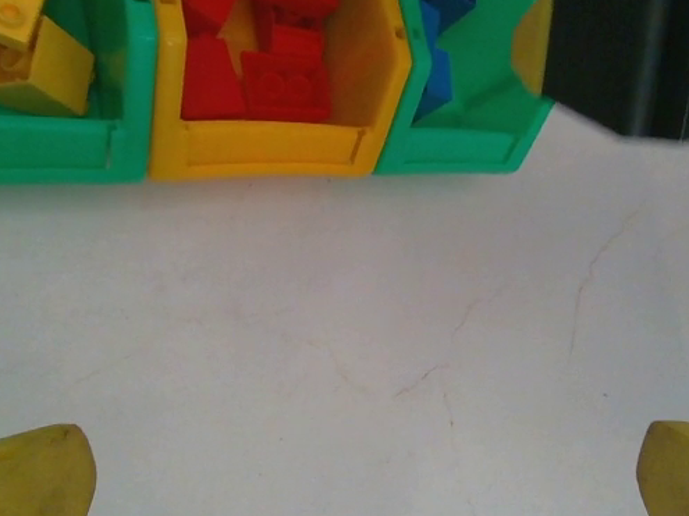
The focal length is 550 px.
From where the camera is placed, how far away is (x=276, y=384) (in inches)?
11.15

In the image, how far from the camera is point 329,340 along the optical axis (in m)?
0.30

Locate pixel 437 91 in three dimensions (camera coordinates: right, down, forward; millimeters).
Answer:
(53, -95, 309)

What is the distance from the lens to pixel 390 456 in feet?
1.01

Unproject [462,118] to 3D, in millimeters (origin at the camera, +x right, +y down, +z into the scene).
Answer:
(84, -99, 386)

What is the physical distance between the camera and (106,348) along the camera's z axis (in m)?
0.25

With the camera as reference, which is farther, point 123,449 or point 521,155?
point 521,155

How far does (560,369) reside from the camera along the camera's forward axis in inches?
15.56

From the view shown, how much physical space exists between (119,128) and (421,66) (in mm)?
144

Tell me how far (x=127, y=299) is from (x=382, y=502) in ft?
0.57

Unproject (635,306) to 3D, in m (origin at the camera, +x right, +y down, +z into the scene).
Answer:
(0.248, 0.041, 0.459)

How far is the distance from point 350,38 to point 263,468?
22.6 centimetres

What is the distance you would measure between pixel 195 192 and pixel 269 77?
7.2 cm

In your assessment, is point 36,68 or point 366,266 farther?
point 366,266

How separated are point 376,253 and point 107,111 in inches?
6.49

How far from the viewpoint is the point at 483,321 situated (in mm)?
365

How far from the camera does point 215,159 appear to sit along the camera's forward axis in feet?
0.81

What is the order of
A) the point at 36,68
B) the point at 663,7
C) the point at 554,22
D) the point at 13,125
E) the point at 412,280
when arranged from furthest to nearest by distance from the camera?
the point at 412,280
the point at 36,68
the point at 13,125
the point at 554,22
the point at 663,7

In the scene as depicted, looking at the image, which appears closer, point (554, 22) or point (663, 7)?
point (663, 7)

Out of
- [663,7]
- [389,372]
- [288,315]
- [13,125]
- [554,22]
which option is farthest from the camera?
[389,372]

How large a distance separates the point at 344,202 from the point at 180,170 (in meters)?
0.11

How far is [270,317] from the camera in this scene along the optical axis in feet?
0.95

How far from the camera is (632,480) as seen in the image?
1.357 feet
